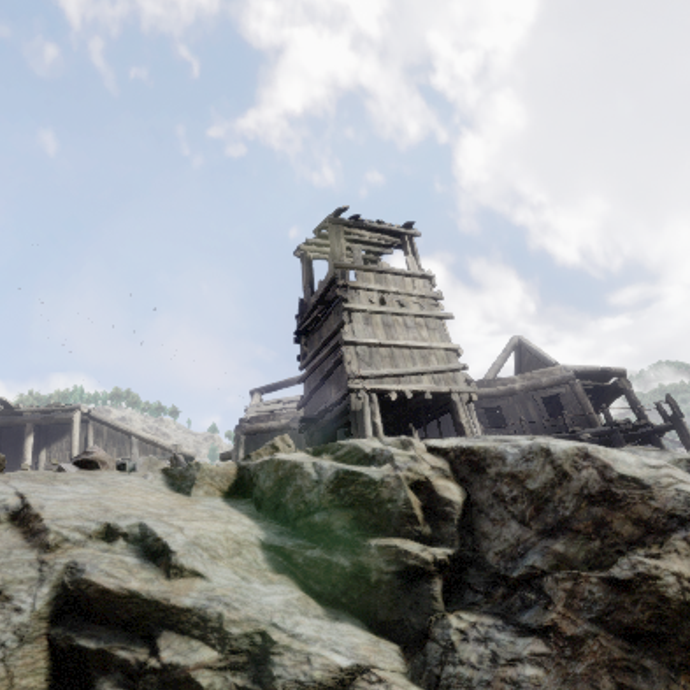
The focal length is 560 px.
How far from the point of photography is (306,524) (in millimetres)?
5742

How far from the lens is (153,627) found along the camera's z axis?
430 centimetres

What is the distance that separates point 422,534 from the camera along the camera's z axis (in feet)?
17.5

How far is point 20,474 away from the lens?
5.76 metres

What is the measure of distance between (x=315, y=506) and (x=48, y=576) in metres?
2.42

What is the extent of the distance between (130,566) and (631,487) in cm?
420

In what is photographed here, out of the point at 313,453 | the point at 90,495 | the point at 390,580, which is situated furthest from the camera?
the point at 313,453

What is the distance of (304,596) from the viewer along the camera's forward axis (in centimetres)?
509

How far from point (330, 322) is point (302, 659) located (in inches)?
479

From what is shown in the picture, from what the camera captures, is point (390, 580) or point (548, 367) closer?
point (390, 580)

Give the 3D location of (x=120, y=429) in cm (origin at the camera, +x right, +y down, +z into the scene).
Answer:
(-1268, 479, 3126)

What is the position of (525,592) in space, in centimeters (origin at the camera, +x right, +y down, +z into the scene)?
(146, 202, 478)

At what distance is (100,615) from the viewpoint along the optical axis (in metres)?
4.37

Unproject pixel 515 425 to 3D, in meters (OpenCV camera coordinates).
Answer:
(6.91, 3.33, 23.60)

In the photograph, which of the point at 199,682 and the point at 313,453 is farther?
the point at 313,453

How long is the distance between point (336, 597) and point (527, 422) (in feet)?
65.2

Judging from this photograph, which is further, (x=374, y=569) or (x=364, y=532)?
(x=364, y=532)

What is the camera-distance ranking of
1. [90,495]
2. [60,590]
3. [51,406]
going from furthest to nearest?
[51,406]
[90,495]
[60,590]

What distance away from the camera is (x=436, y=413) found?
17081mm

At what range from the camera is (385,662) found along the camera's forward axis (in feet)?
15.0

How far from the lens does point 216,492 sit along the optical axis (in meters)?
6.43

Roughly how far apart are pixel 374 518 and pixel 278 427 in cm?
1940

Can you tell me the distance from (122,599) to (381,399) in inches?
429
